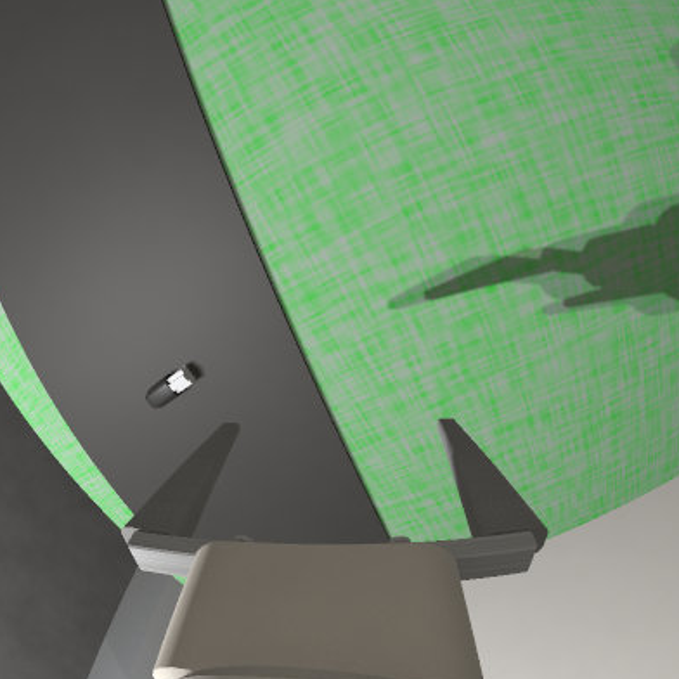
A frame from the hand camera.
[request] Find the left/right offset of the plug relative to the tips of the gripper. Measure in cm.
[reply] left: 11.6
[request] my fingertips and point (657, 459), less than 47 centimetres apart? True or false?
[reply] true
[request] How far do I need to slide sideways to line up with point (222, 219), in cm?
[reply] left: 6.7
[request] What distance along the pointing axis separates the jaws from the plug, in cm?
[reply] 8.7
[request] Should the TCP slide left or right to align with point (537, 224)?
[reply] right
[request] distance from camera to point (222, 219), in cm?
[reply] 19.2
